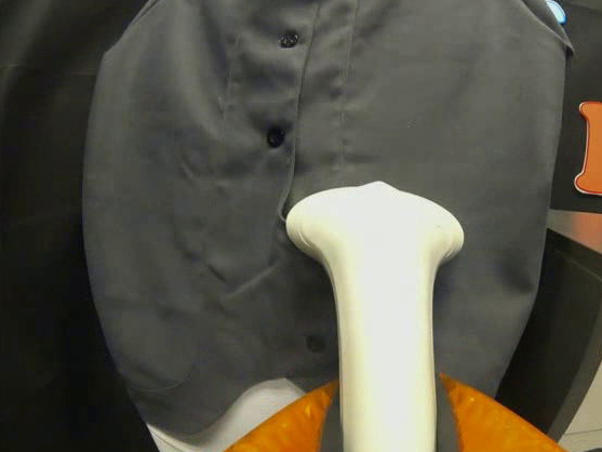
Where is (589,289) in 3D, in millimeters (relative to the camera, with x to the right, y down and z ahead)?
(193, 50, 179)

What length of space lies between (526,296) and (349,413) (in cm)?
19.4

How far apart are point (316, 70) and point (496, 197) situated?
0.594 feet

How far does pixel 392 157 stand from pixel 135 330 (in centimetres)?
29.6

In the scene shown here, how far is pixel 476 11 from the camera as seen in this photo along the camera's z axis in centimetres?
23.0

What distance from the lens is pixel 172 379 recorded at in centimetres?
30.5

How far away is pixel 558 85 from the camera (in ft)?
0.652

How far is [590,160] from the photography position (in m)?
0.779

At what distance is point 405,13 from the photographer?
240mm

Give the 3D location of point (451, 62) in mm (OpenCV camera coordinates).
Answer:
(111, -154, 237)

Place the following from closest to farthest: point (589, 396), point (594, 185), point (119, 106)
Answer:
1. point (589, 396)
2. point (119, 106)
3. point (594, 185)

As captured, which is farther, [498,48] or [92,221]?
[92,221]

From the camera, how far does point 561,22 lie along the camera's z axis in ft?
2.350

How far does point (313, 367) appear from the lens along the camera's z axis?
10.54 inches

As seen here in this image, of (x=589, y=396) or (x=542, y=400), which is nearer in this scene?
(x=589, y=396)

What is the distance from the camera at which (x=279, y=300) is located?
0.913 ft

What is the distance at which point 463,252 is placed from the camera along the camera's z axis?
0.244 metres

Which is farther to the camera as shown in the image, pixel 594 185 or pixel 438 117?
pixel 594 185

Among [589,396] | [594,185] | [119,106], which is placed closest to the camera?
[589,396]

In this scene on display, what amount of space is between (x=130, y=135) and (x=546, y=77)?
355 mm

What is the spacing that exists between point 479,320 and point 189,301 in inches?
9.51

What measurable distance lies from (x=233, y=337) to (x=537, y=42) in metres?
0.384

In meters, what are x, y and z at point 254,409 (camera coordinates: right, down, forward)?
(-0.055, 0.192, 0.291)
